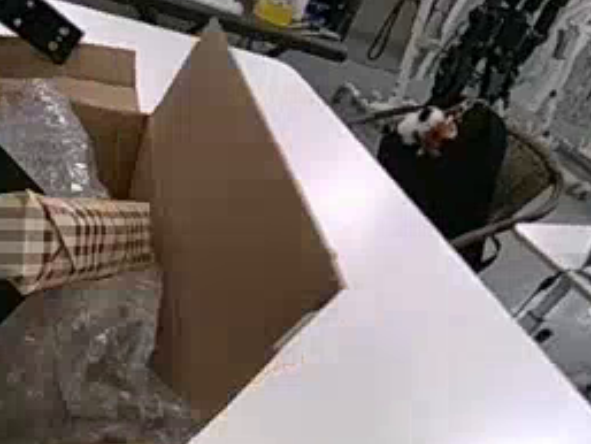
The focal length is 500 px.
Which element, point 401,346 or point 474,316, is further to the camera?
point 474,316

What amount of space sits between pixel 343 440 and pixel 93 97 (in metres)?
0.266

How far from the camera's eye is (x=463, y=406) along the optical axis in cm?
37.7

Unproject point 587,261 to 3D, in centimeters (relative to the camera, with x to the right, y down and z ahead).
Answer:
(53.6, 7.3, 97.6)

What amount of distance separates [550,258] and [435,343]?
66.7 cm

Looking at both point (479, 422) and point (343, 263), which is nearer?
point (479, 422)

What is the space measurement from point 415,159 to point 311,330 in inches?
41.52

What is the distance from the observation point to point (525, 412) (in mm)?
399

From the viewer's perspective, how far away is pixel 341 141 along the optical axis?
2.321 ft

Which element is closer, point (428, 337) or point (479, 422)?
point (479, 422)

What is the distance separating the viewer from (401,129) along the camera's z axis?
1.379 meters

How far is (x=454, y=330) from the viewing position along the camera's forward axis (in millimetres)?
451

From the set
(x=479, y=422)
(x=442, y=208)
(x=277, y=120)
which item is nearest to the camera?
(x=479, y=422)

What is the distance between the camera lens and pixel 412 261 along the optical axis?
0.519 metres

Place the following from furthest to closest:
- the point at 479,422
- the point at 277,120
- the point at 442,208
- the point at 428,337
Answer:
the point at 442,208
the point at 277,120
the point at 428,337
the point at 479,422

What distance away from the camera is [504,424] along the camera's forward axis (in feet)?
1.243

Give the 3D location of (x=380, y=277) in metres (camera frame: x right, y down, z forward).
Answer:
(0.077, 0.051, 0.473)

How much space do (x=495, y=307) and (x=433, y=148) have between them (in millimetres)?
868

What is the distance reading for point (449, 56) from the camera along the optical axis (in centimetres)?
296.4

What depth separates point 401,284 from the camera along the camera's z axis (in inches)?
18.80

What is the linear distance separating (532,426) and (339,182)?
12.48 inches

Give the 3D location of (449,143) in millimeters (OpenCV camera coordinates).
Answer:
(383, -197, 1305)

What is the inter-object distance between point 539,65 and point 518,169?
11.964ft
